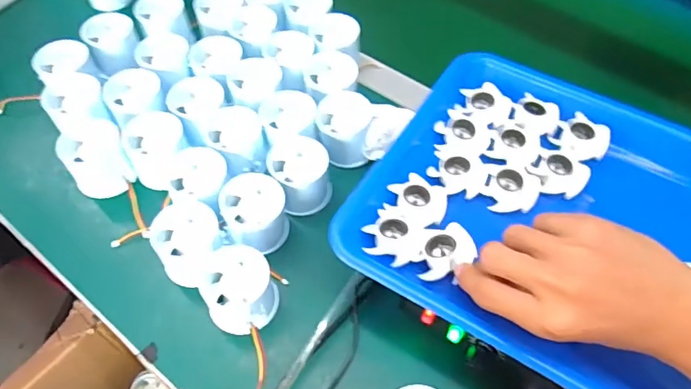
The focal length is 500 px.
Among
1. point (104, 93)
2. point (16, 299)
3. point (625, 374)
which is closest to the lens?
point (625, 374)

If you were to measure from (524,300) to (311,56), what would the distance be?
0.342m

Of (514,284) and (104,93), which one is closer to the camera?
(514,284)

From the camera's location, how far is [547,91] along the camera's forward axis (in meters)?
0.445

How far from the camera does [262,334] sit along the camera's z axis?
39.5cm

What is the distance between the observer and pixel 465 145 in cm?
41.4

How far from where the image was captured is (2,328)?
104.3 centimetres

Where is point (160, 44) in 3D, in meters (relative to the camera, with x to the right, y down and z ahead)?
(-0.206, -0.167, 0.551)

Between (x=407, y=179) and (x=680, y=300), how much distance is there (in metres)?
0.193

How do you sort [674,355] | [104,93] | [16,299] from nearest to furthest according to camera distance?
[674,355] → [104,93] → [16,299]

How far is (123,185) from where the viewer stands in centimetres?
46.9

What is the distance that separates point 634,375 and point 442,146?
21.2cm

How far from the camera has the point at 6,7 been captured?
622mm

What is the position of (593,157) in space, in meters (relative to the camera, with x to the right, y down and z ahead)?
(0.207, -0.031, 0.414)

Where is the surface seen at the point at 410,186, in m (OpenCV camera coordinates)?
(0.050, -0.006, 0.378)

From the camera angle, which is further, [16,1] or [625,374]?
[16,1]

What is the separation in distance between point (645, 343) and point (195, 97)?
42.1cm

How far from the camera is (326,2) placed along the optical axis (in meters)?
0.556

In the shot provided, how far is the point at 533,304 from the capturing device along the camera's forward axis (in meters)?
0.271

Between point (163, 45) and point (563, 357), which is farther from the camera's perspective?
point (163, 45)

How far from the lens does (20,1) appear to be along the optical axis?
0.634 meters

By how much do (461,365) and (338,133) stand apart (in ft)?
0.760

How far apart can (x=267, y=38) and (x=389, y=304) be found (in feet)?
1.018
